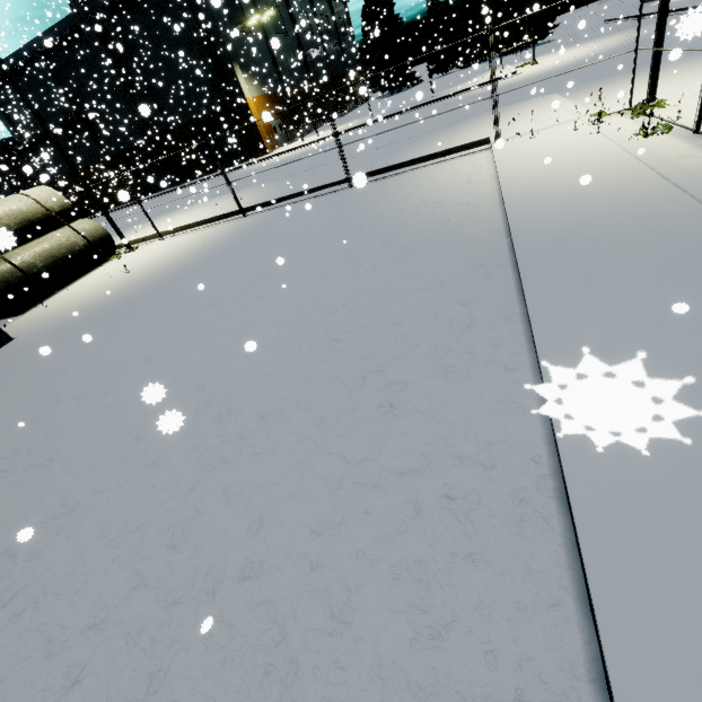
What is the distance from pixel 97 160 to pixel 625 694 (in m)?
57.2

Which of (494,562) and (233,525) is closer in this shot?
(494,562)

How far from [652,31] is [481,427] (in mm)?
34202

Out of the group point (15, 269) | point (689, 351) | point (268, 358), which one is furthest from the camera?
point (15, 269)

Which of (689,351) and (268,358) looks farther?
(268,358)

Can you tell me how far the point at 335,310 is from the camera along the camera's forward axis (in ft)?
20.8

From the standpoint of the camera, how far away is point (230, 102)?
35.4 meters

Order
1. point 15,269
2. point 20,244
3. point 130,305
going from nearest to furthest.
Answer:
point 130,305 < point 15,269 < point 20,244

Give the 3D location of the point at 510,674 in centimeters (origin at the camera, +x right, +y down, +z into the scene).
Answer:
(94, 190, 212)

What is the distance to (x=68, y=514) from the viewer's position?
14.4 feet

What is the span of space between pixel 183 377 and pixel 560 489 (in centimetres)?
562

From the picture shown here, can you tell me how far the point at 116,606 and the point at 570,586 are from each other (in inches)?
146

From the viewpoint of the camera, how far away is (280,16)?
1705 inches

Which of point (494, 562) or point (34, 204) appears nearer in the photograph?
point (494, 562)

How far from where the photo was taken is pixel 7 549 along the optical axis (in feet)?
14.0

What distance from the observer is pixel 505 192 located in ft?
25.8

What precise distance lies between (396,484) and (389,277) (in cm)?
430

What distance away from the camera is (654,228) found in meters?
5.00

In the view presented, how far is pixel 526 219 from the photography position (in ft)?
21.3

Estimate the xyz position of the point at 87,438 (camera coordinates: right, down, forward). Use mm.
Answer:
(-4038, 1340, 5582)

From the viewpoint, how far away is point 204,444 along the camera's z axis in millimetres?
4611

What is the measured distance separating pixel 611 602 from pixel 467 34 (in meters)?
67.4

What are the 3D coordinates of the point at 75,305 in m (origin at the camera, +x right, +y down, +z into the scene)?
(-9.53, -1.58, 12.56)
